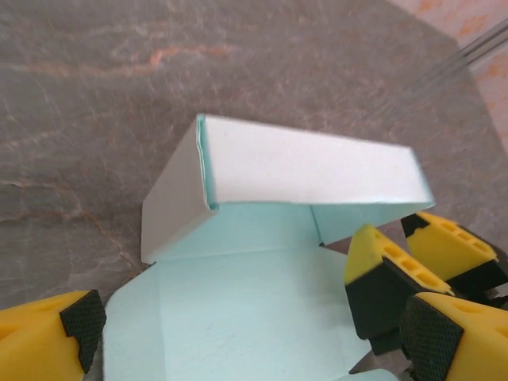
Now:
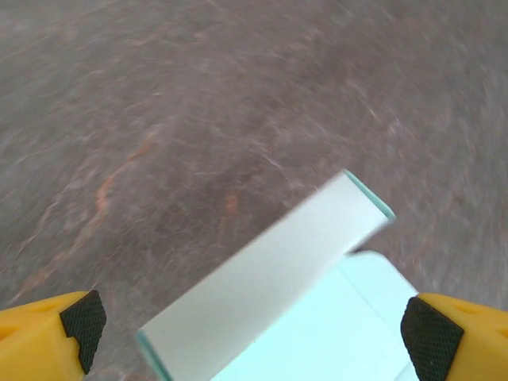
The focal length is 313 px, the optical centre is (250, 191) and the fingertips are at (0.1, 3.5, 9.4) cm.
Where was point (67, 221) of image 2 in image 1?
[115, 49]
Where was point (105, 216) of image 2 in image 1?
[151, 72]
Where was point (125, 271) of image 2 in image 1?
[142, 125]
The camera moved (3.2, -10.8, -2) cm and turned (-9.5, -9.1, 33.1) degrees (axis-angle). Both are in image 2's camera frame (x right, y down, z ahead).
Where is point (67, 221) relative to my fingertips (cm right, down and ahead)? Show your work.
In image 1: (115, 49)
Lens distortion: small
Corrected for the turn = (115, 49) rotated by (9.5, 9.1, -33.1) degrees = (93, 84)
Parallax in y = 84 - 221 = -137 px
Pixels from centre = 84 - 191 = -107 px
Depth = (focal length * move down - pixels from centre * move ahead) / parallax = (313 * (-10.8) - (-107) * (-2)) / (-137) = (-3380.4 - 214) / (-137) = -3594.4 / (-137) = 26.2 cm
Right of the camera ≈ -15.5 cm
Down from the camera ≈ 2.6 cm
From the fingertips = (right, down, depth) - fingertips = (-15.5, 2.6, 26.2) - (0.1, 3.5, 9.4) = (-15.6, -0.9, 16.8) cm
Would closing now pinch that exact spot? no
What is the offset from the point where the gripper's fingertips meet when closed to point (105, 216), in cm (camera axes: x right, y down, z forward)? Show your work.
In image 1: (151, 72)
Lens distortion: small
Corrected for the turn = (151, 72) rotated by (9.5, 9.1, -33.1) degrees = (134, 82)
Parallax in y = 82 - 216 = -134 px
Pixels from centre = 82 - 191 = -109 px
Depth = (focal length * move down - pixels from centre * move ahead) / parallax = (313 * (-10.8) - (-109) * (-2)) / (-134) = (-3380.4 - 218) / (-134) = -3598.4 / (-134) = 26.9 cm
Right of the camera = (x - centre x) * depth / focal length = (105 - 250) * 26.9 / 313 = -12.5 cm
Down from the camera = (y - centre y) * depth / focal length = (216 - 191) * 26.9 / 313 = 2.1 cm
From the fingertips = (right, down, depth) - fingertips = (-12.5, 2.1, 26.9) - (0.1, 3.5, 9.4) = (-12.6, -1.4, 17.5) cm
Would closing now pinch that exact spot? no
